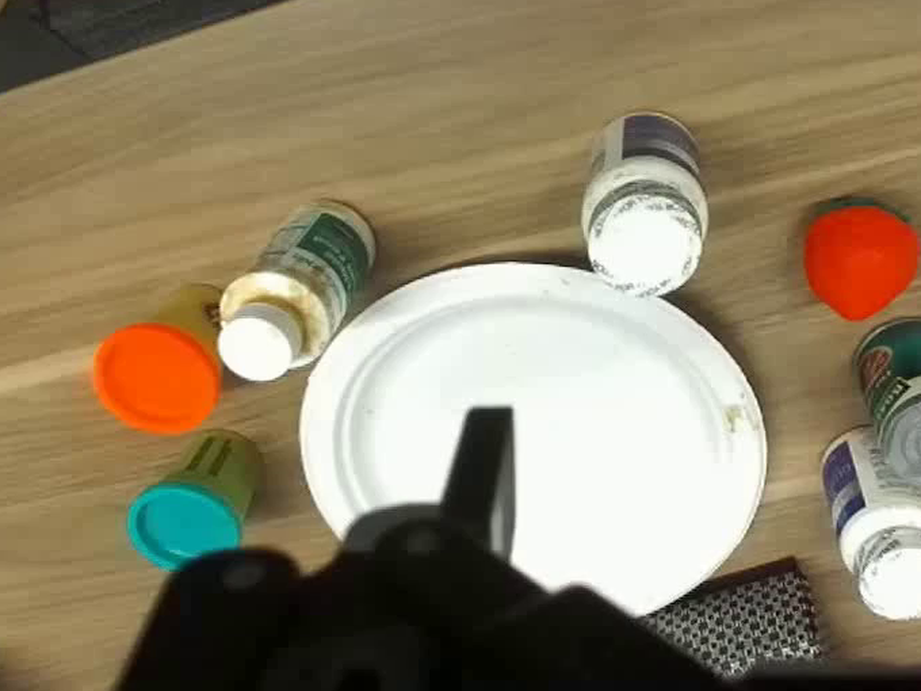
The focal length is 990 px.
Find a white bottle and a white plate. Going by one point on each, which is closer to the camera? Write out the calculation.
White bottle: pixel (287, 298), depth ≈ 36.7 cm
White plate: pixel (522, 336), depth ≈ 45.7 cm
Compare the depths: 36.7 < 45.7
Closer: white bottle
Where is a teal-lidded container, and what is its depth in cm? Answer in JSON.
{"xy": [191, 508], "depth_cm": 45.0}
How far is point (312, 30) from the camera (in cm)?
39.8
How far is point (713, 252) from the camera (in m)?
0.43
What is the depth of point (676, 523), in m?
0.50
